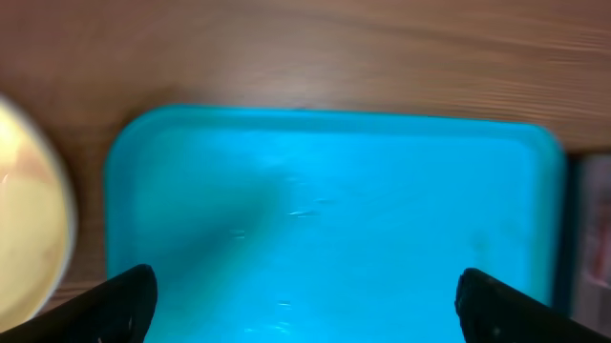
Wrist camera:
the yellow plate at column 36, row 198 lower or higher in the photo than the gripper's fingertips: Higher.
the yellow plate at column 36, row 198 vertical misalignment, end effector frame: Down: 0.028m.
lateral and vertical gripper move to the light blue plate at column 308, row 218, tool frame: Right: 0.001m, down: 0.075m.
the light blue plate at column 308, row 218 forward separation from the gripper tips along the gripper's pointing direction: 0.142m.
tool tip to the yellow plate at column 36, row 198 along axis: 0.095m.
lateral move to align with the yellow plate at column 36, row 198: Left: 0.170m.
